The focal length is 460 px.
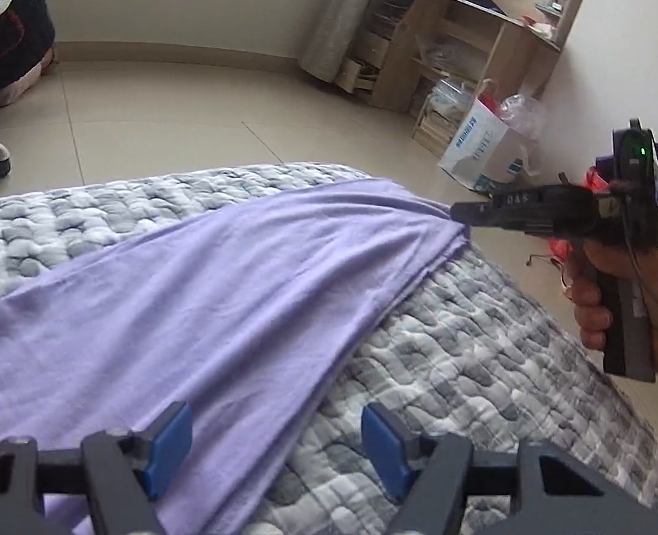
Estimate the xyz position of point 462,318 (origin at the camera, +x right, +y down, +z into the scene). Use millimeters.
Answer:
(88, 32, 290)

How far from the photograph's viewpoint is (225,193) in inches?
12.61

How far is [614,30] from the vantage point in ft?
4.483

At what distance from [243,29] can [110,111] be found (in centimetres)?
99.6

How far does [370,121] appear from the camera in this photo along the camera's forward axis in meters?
2.038

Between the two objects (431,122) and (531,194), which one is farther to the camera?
(431,122)

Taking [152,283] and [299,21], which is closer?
[152,283]

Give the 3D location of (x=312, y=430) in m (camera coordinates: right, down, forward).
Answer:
(-0.006, 0.069, 0.187)

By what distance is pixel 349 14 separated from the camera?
2.003 meters

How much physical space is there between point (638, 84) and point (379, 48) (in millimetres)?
1254

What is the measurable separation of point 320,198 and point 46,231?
7.64 inches

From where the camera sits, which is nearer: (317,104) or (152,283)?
(152,283)

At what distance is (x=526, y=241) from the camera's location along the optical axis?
156.2 cm

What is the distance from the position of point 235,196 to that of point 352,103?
2.034 metres

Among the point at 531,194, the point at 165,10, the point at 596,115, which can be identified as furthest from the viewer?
the point at 165,10

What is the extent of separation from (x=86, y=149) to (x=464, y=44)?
179.7 centimetres

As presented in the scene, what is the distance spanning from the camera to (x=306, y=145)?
154.2cm

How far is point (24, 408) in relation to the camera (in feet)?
0.454

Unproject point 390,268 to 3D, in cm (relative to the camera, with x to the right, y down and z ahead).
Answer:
(3.9, 0.0, 29.3)

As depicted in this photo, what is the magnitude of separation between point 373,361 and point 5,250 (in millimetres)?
208

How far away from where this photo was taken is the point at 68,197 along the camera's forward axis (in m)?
0.267

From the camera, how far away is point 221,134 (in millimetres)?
1407

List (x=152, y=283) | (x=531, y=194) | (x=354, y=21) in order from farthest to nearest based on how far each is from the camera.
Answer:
(x=354, y=21)
(x=531, y=194)
(x=152, y=283)
